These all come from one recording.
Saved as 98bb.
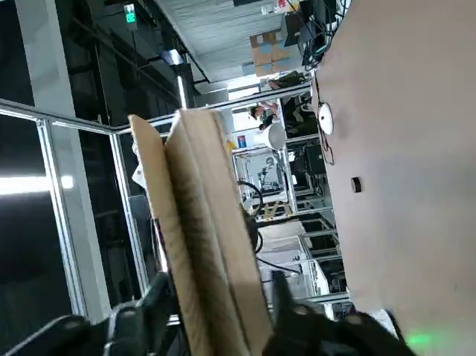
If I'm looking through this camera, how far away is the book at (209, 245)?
0.138 m
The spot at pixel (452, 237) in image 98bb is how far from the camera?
0.510 m
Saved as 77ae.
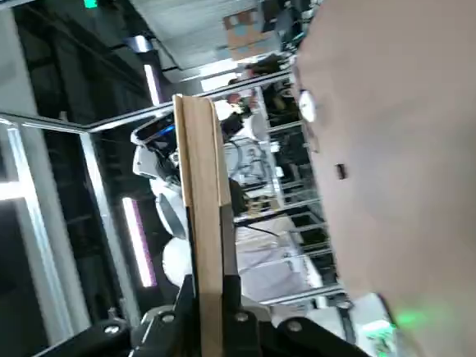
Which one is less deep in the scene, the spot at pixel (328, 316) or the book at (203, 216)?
the book at (203, 216)
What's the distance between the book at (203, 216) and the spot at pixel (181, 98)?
0.051 m
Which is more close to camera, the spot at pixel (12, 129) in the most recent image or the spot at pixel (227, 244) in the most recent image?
the spot at pixel (227, 244) in the most recent image
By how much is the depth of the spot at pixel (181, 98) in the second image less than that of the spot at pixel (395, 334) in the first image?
0.722 m
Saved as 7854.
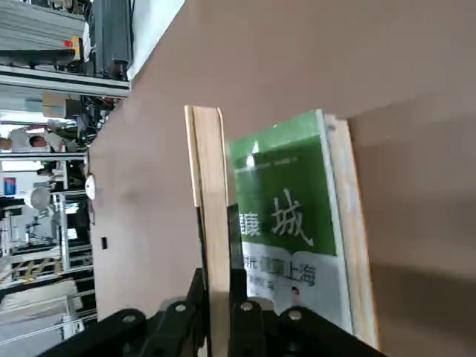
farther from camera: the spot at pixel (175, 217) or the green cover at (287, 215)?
the spot at pixel (175, 217)
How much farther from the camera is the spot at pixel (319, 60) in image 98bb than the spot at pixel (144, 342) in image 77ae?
1.153 m
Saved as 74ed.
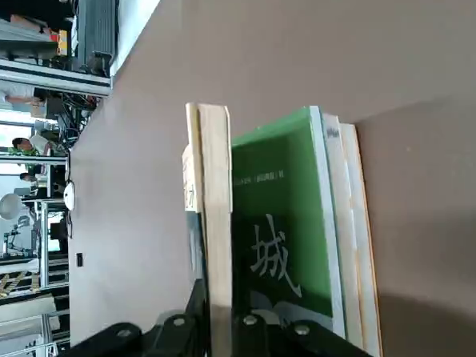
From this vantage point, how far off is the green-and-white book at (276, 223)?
0.195 m
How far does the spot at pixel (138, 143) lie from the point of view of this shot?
0.610 m
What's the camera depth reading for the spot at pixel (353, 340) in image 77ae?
1.006 m
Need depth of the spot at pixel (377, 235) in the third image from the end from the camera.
0.925 m
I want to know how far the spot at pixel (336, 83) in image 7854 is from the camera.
0.259 m
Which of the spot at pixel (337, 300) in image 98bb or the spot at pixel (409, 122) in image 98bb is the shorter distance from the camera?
the spot at pixel (409, 122) in image 98bb
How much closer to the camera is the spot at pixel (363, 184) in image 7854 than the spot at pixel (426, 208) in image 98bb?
0.338 m
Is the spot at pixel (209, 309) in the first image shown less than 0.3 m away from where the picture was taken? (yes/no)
yes
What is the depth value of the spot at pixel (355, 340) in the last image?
0.163 m
